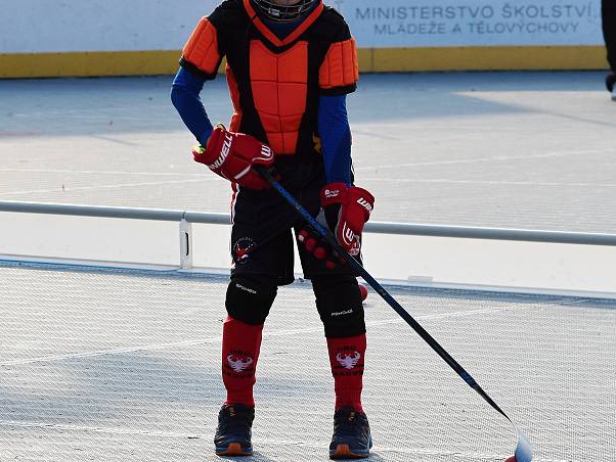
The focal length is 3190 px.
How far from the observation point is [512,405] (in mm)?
8968

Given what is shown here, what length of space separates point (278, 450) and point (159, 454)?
1.09 ft

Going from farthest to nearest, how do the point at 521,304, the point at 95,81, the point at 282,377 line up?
the point at 95,81
the point at 521,304
the point at 282,377

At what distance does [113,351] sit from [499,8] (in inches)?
882

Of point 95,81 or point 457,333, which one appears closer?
point 457,333

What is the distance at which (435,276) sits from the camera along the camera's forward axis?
12365mm

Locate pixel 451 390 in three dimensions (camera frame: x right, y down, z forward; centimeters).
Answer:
(42, 47, 928)

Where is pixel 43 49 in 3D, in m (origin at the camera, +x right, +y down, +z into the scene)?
(-2.69, -1.85, 32.48)

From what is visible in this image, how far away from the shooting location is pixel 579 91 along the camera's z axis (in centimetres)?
2885

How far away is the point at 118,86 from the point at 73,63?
1687 millimetres

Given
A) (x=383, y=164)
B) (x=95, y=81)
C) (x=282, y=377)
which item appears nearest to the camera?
(x=282, y=377)

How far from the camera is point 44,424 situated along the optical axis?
336 inches

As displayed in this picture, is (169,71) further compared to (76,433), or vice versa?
(169,71)

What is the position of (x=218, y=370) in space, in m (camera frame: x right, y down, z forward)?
(-0.27, 0.43, 9.72)

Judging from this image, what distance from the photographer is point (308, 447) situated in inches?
323

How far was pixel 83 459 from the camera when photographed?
790 cm

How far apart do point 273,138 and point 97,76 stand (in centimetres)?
2478

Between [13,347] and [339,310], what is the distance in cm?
232

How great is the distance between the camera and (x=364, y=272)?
815 cm

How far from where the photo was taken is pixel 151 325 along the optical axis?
11.0 m

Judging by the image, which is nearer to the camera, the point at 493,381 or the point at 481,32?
the point at 493,381

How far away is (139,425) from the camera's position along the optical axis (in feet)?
28.0

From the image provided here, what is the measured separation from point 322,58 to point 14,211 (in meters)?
5.32
